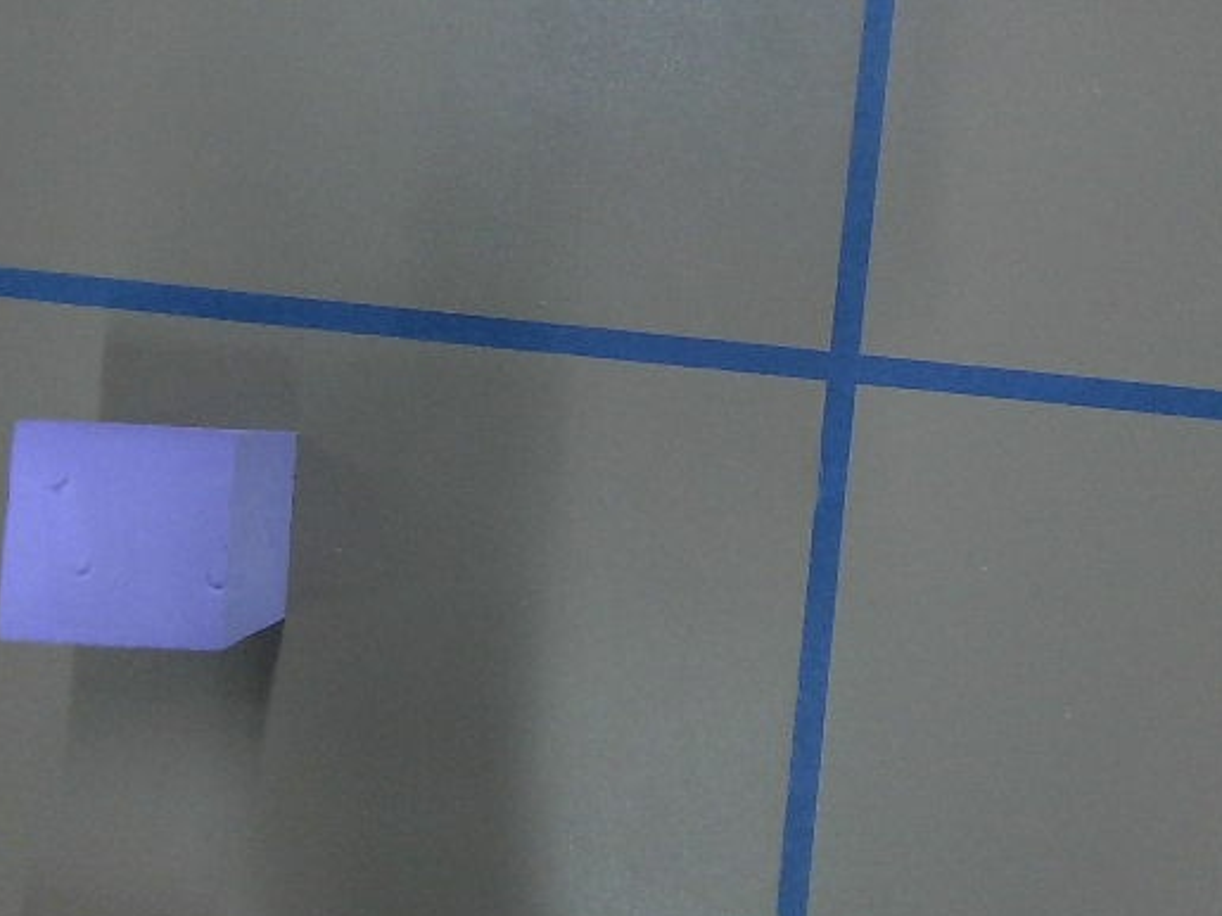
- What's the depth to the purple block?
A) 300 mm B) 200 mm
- A
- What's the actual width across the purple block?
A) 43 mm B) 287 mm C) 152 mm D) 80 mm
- D
